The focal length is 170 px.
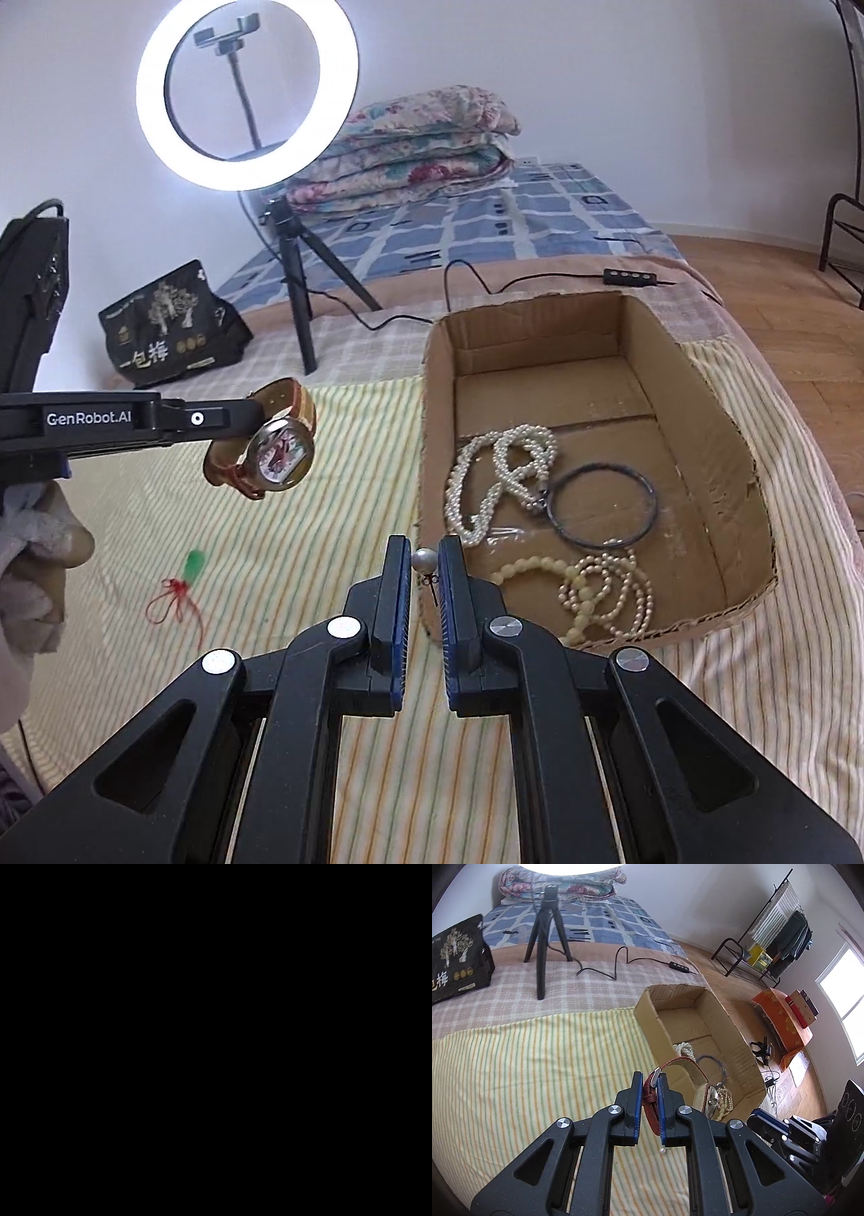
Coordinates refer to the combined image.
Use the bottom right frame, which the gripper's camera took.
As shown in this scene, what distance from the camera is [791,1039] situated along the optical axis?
110.1 centimetres

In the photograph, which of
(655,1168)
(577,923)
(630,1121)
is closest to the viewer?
(630,1121)

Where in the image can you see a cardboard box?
[645, 1024]

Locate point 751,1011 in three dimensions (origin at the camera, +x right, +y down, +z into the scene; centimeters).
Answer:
(101.0, -23.4, 139.9)

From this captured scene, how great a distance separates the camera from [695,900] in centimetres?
122.2

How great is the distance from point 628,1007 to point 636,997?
0.040m

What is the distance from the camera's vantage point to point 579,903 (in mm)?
627

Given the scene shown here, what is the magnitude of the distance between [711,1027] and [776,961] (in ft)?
7.629

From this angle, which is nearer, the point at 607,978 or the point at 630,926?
the point at 607,978

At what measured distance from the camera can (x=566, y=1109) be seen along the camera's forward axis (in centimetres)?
17.4

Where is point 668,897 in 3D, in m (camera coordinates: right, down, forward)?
(0.181, -1.288, 1.157)

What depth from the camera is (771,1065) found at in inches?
41.16

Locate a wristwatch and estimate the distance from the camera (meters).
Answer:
[676,1078], 0.224 meters

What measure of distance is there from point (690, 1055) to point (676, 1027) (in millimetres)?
67

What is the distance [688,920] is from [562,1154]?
1.940 metres

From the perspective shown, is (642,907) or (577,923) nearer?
(577,923)

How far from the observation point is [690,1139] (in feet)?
0.197

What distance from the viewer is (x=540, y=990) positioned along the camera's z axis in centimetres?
24.5

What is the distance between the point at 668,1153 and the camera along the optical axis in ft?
0.618
